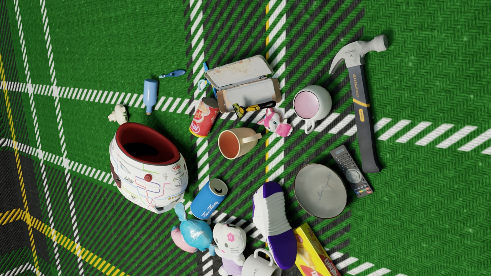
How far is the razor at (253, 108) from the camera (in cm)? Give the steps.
Edges: (233, 107), (276, 104)
Actual span across the view ~ 12.2 cm
Span in pixels = sqrt((276 - 233)**2 + (107 - 104)**2) = 43 px
Focal length ~ 350 px
Distance from the camera = focal length * actual span / span in pixels = 350 * 12.2 / 43 = 99.3 cm
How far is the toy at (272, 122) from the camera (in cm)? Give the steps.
Edges: (265, 114), (291, 131)
Actual span across the view ~ 8.9 cm
Span in pixels = sqrt((291 - 265)**2 + (131 - 114)**2) = 31 px
Distance from the camera = focal length * actual span / span in pixels = 350 * 8.9 / 31 = 100.5 cm
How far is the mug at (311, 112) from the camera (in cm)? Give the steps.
Edges: (296, 93), (313, 130)
Actual span across the view ~ 10.1 cm
Span in pixels = sqrt((313 - 296)**2 + (130 - 93)**2) = 41 px
Distance from the camera = focal length * actual span / span in pixels = 350 * 10.1 / 41 = 86.2 cm
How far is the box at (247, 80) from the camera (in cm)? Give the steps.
Edges: (216, 98), (277, 79)
Actual span across the view ~ 18.5 cm
Span in pixels = sqrt((277 - 216)**2 + (98 - 79)**2) = 64 px
Distance from the camera = focal length * actual span / span in pixels = 350 * 18.5 / 64 = 101.2 cm
